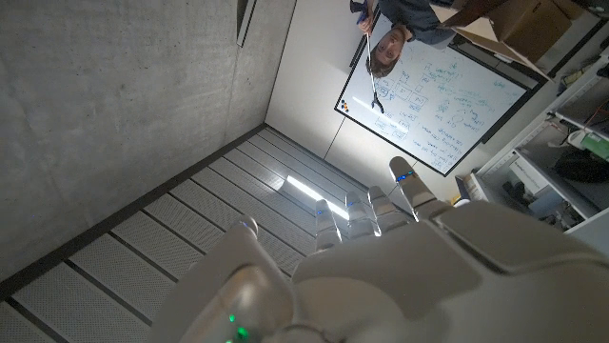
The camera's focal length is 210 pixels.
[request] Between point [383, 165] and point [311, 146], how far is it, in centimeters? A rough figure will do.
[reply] 87
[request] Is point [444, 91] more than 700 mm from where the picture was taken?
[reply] yes
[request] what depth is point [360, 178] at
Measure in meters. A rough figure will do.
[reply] 2.59
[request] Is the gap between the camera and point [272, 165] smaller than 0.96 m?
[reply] no
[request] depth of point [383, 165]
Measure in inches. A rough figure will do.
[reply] 94
